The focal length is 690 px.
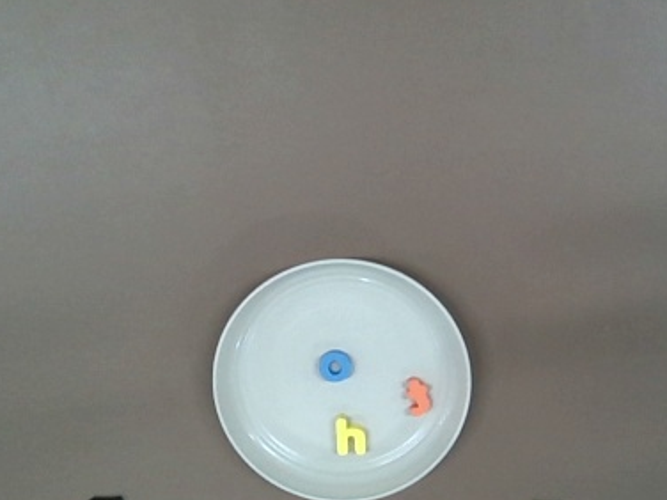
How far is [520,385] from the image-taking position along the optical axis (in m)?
0.538

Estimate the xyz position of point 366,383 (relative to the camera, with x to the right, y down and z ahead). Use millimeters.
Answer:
(27, 107, 544)

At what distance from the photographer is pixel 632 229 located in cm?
51.1

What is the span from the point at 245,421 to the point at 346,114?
0.252 m

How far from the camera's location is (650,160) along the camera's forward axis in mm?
502

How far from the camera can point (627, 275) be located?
1.698 ft

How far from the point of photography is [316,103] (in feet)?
1.679

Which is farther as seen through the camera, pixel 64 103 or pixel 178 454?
pixel 178 454

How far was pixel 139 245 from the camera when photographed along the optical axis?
540 mm

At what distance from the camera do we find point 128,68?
517mm

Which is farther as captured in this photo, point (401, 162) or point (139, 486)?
point (139, 486)

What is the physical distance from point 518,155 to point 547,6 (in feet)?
0.354

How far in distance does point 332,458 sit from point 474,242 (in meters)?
0.209

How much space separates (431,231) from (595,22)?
0.193 m

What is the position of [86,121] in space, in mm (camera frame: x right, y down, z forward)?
(-183, -95, 526)

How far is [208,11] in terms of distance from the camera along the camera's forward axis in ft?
1.659

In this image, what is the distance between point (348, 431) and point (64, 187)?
29.0 cm

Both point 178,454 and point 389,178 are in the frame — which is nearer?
point 389,178

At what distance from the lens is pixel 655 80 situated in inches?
19.37

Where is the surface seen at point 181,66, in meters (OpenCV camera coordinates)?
(-0.110, -0.134, 0.514)

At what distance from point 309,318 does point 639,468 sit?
0.979 feet
